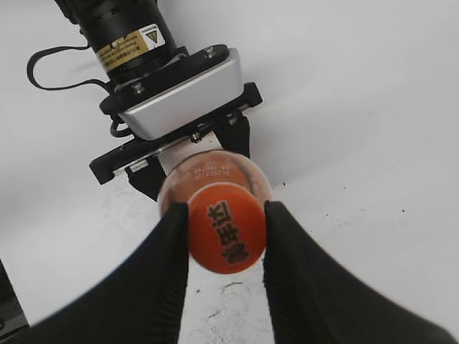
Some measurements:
The planar move that aligns the end effector with the bottle at column 225, row 190 is 0.1 centimetres left and 1.2 centimetres up.
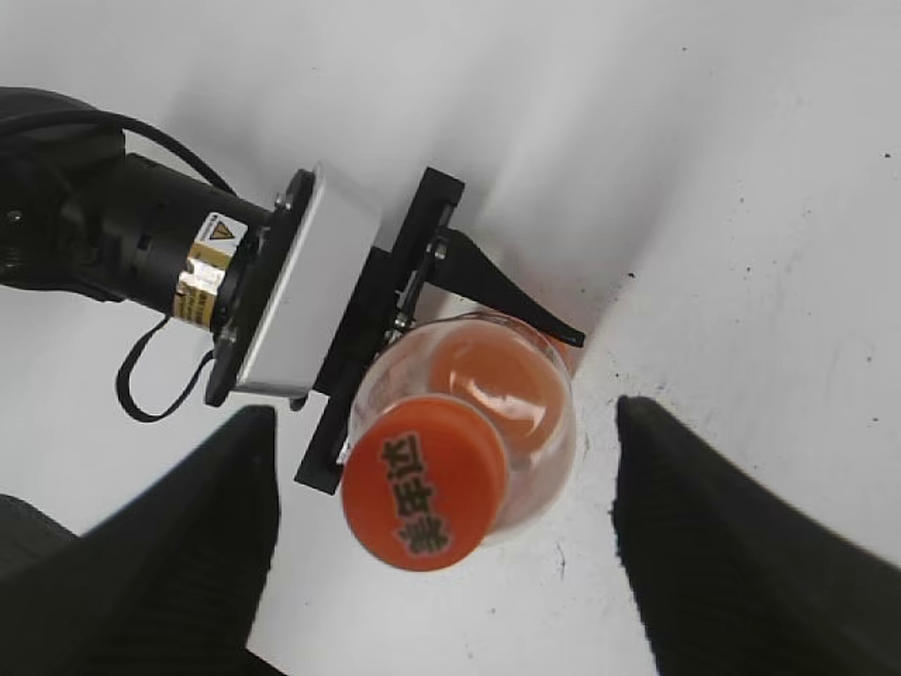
The planar move that aligns the end effector with the orange cap at column 424, row 489 is 0.4 centimetres left and 0.9 centimetres down.
